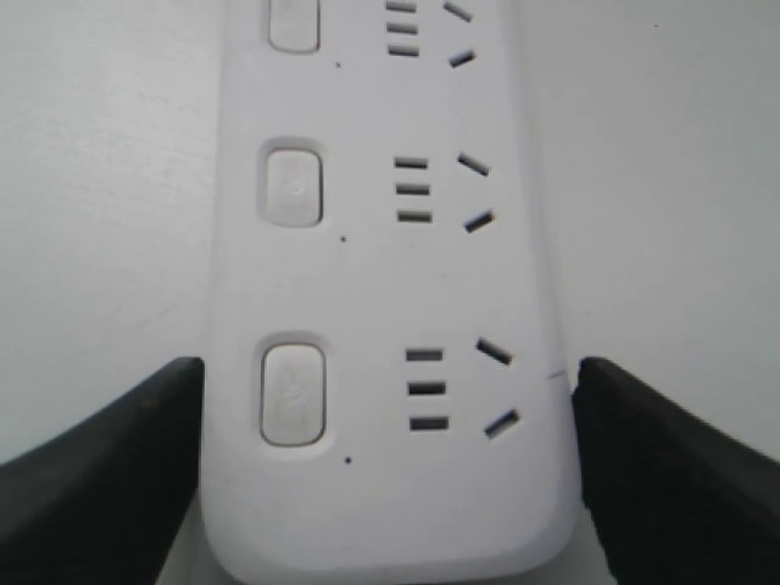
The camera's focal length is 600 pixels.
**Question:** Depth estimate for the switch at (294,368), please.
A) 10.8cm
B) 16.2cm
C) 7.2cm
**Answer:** A

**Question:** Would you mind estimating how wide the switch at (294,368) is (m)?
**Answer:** 0.011m

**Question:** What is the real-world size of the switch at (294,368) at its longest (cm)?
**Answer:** 1.8cm

